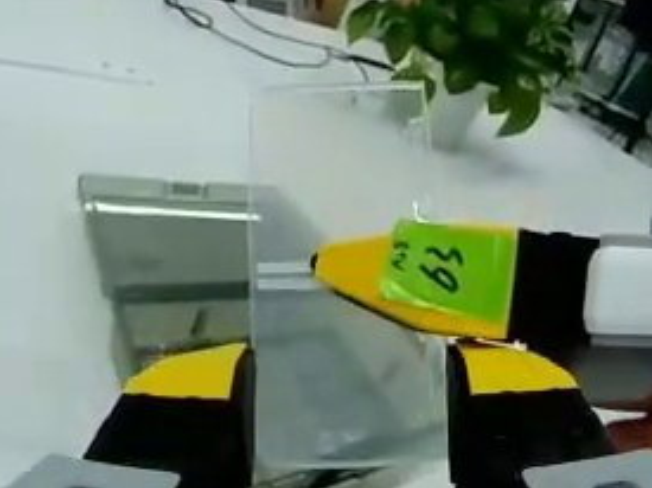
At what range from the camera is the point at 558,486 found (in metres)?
0.060

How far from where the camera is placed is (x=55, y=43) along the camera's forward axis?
522 mm

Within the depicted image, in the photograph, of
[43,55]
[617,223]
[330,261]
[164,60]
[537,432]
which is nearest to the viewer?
[537,432]

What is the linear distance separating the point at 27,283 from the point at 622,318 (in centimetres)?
28.6

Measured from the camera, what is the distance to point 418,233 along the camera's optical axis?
0.369 feet

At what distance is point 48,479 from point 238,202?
0.316m

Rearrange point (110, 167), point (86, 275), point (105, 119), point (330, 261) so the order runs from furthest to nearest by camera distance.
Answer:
point (105, 119) → point (110, 167) → point (86, 275) → point (330, 261)

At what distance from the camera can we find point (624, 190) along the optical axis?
105.6 centimetres

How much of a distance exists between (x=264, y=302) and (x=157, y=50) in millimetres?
613

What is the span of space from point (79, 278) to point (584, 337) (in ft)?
0.889

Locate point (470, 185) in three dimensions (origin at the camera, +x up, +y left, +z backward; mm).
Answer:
(77, -200, -672)

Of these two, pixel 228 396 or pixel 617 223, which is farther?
pixel 617 223

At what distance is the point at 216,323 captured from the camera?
27.7cm

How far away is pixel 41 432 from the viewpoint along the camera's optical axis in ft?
0.634

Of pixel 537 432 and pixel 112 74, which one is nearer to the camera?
pixel 537 432

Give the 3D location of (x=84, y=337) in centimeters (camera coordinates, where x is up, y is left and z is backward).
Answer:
(-5.7, 13.0, -24.8)

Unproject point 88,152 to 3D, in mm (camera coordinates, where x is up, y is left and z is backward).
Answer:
(68, 200, -383)

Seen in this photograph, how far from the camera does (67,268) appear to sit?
280 mm

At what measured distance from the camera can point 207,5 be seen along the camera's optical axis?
983mm

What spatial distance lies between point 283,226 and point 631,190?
4.054ft

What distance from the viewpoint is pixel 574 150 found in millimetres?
1213

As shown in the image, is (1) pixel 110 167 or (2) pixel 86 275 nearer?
(2) pixel 86 275

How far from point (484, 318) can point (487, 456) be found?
3.9cm
